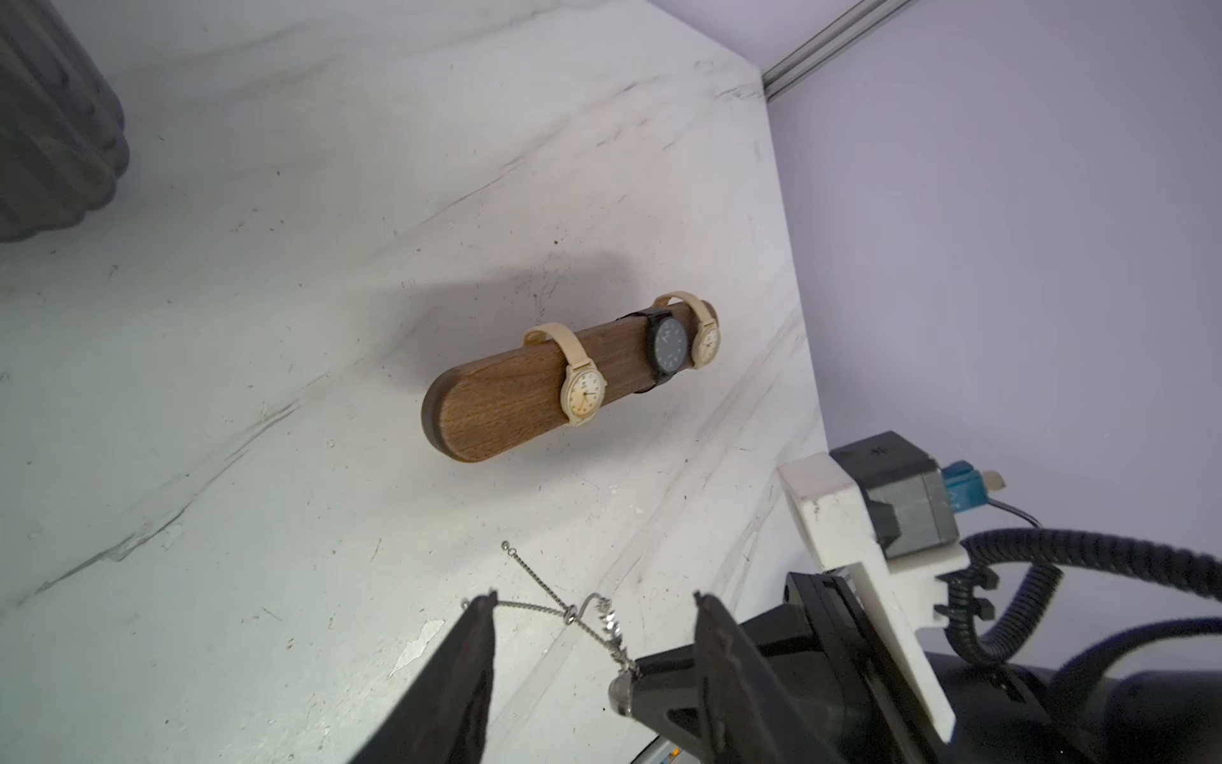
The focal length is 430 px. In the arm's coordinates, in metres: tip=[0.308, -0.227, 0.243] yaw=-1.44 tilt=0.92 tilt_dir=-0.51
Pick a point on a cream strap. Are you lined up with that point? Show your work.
Cream strap: at (554, 330)
Spot straight below the gripper: (378, 532)
Error right in the picture: about 0.071 m
Error up in the picture: about 0.116 m
Picture right, in the arm's axes = (cos(yaw), sin(yaw)) = (cos(-1.44), sin(-1.44)) = (0.130, -0.991)
Picture up, in the arm's axes = (-sin(yaw), cos(yaw)) = (0.991, 0.130)
Move = error right * picture right + error up * picture up = 0.071 * (0.130, -0.991) + 0.116 * (0.991, 0.130) = (0.124, -0.055) m
Target = tip + move = (0.308, -0.227) + (0.124, -0.055) = (0.432, -0.282) m
Length of the move = sqrt(0.124^2 + (-0.055)^2) = 0.136 m
Lined up (within 0.02 m)? 0.136 >= 0.02, so no
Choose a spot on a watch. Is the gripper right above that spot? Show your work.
Watch: at (583, 391)
Spot straight below the gripper: (378, 532)
Error right in the picture: about 0.088 m
Error up in the picture: about 0.080 m
Picture right, in the arm's axes = (cos(yaw), sin(yaw)) = (cos(-1.44), sin(-1.44)) = (0.130, -0.991)
Picture up, in the arm's axes = (-sin(yaw), cos(yaw)) = (0.991, 0.130)
Move = error right * picture right + error up * picture up = 0.088 * (0.130, -0.991) + 0.080 * (0.991, 0.130) = (0.091, -0.077) m
Target = tip + move = (0.308, -0.227) + (0.091, -0.077) = (0.399, -0.304) m
Length of the move = sqrt(0.091^2 + (-0.077)^2) = 0.119 m
Lined up (within 0.02 m)? 0.119 >= 0.02, so no
